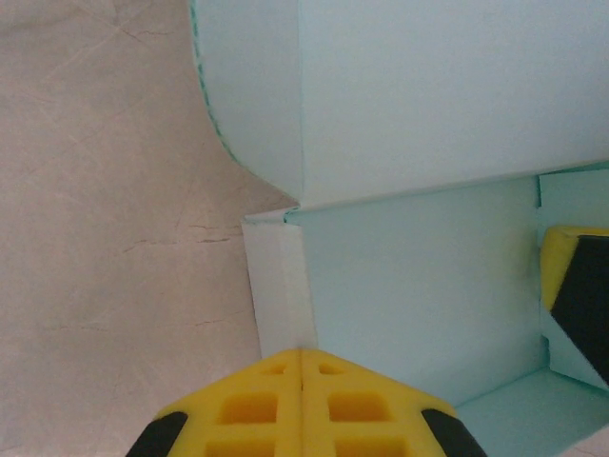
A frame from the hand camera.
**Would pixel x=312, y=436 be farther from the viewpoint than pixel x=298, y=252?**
no

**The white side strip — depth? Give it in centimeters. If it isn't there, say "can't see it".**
9.9 centimeters

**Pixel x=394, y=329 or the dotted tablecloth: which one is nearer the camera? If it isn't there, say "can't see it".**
can't see it

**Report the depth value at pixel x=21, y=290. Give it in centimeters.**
10.4 centimeters

